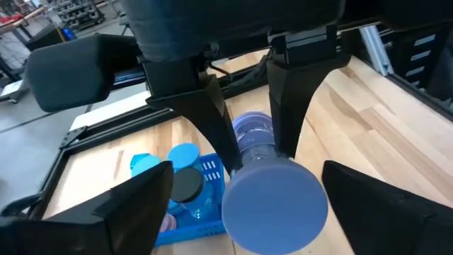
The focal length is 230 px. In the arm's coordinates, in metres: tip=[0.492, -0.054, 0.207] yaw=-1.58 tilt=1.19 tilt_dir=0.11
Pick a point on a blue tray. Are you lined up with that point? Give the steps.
Blue tray: at (206, 213)
Spot straight below the gripper: below the image
Offset right in the image: about -0.096 m
Offset up in the image: about 0.080 m
Image right, in the arm's axes = (cos(yaw), sin(yaw)) = (cos(-1.58), sin(-1.58)) = (-0.009, -1.000)
Image up, in the arm's axes = (-sin(yaw), cos(yaw)) = (1.000, -0.009)
Move = offset right * image right + offset up * image up = -0.096 * (-0.009, -1.000) + 0.080 * (1.000, -0.009) = (0.081, 0.095) m
New position = tip + move = (0.492, -0.054) + (0.081, 0.095) = (0.573, 0.041) m
Length of the move = sqrt(0.081^2 + 0.095^2) = 0.125 m
Lined up (within 0.02 m)? 0.125 >= 0.02, so no
